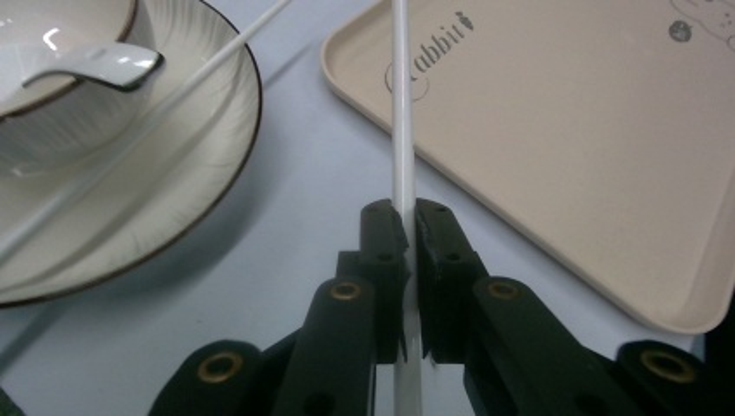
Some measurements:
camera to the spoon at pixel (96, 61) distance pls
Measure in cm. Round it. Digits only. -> 11
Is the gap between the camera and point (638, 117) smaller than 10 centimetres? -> no
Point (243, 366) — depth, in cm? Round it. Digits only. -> 6
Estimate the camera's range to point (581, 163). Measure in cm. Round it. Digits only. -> 24
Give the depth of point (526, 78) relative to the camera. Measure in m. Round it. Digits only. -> 0.26
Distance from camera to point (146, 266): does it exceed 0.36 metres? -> no
